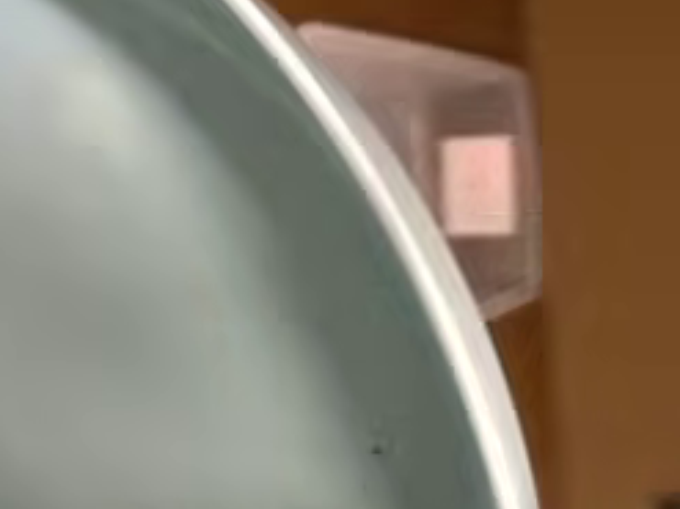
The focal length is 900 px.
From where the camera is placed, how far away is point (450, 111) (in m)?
0.74

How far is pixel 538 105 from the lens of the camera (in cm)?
98.4

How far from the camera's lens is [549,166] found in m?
0.98

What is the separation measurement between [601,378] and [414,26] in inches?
17.26

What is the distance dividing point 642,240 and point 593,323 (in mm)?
108

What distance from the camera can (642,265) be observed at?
91.4 centimetres

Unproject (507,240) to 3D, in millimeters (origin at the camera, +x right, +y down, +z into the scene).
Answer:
(138, -12, 723)

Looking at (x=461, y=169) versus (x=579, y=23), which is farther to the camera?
(x=579, y=23)

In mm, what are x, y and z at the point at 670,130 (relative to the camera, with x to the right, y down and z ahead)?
(341, -131, 887)

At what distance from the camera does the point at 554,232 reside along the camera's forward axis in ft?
3.21

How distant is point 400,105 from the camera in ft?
2.40

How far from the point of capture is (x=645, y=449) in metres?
0.92

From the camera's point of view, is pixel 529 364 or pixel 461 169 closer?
pixel 461 169

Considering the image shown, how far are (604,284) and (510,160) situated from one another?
0.957 ft

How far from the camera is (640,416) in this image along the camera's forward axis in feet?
3.02

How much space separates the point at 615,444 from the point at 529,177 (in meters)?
0.38

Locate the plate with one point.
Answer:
(48,317)
